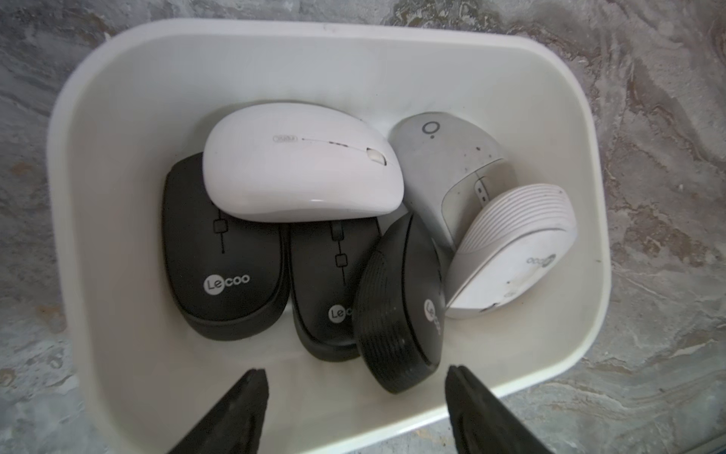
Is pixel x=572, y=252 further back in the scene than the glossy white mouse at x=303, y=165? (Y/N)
Y
